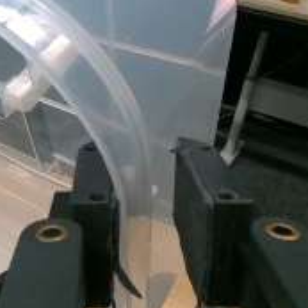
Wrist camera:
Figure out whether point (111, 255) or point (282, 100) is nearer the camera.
Point (111, 255)
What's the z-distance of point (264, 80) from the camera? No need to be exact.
1.53 meters
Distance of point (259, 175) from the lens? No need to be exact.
1.64 meters
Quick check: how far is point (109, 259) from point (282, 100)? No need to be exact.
1.55 meters
